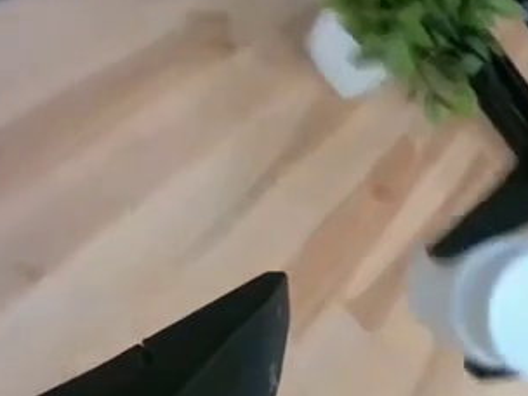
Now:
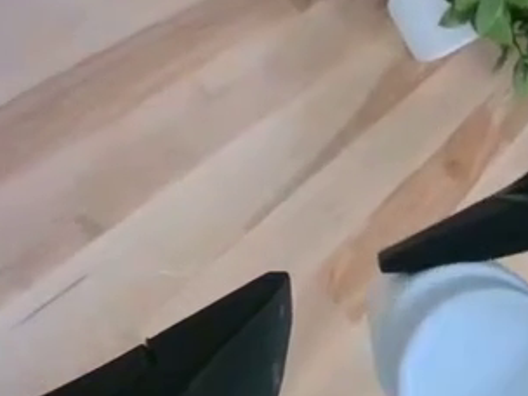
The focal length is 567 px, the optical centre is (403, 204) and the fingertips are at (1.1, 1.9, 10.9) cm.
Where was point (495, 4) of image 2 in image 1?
[401, 44]
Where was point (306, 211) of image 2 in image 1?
[243, 240]
